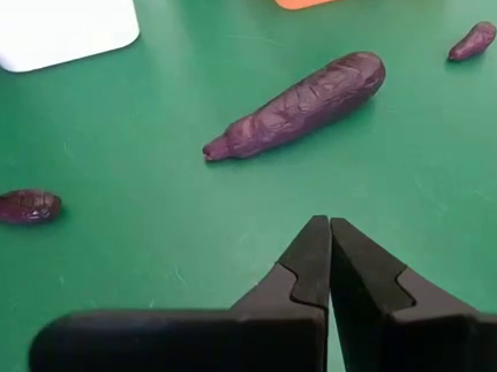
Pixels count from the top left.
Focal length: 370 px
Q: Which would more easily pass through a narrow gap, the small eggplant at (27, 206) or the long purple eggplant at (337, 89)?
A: the small eggplant
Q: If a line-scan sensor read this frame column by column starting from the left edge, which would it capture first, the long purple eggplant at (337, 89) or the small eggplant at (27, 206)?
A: the small eggplant
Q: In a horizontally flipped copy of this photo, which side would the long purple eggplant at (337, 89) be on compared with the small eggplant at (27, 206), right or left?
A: left
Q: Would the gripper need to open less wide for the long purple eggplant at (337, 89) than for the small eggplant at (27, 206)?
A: no
